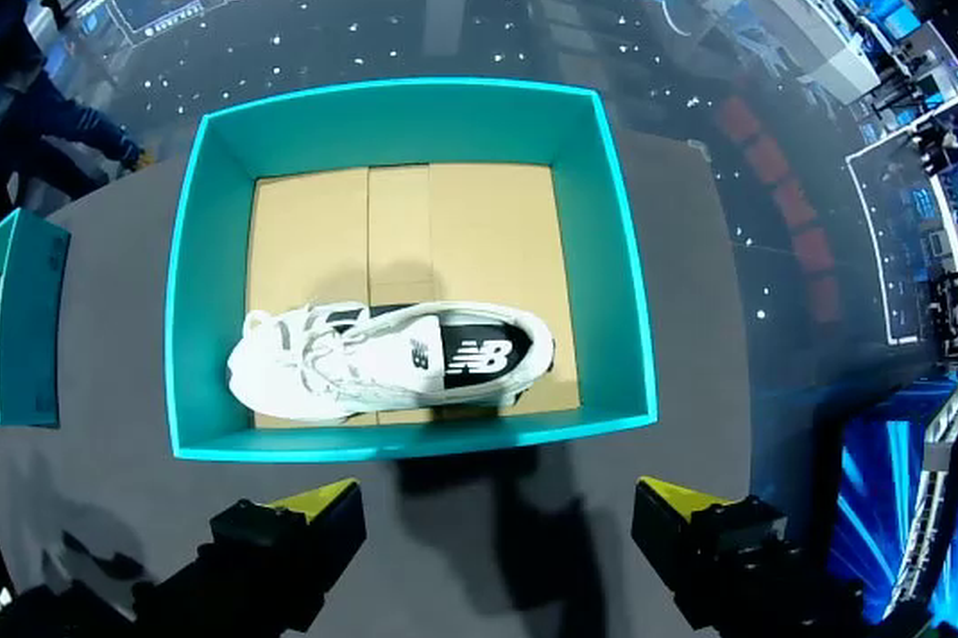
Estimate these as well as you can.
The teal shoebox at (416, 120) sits 308 millimeters from the camera.
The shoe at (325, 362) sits 271 millimeters from the camera.
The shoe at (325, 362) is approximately 75 millimeters in width.
